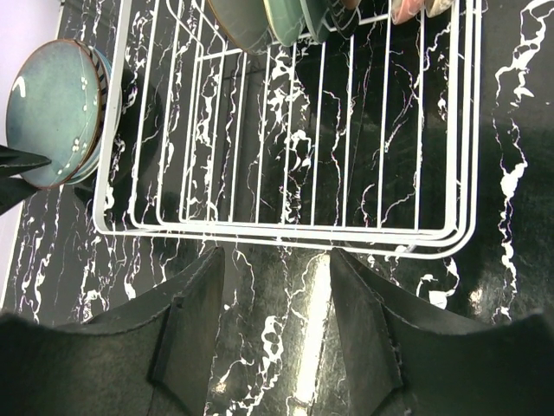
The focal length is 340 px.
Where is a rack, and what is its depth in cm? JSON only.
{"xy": [220, 74], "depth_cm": 40.9}
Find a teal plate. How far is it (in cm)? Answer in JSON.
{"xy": [54, 112], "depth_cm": 49.9}
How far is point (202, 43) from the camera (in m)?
0.434
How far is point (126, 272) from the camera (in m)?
0.449
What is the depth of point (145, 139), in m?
0.463
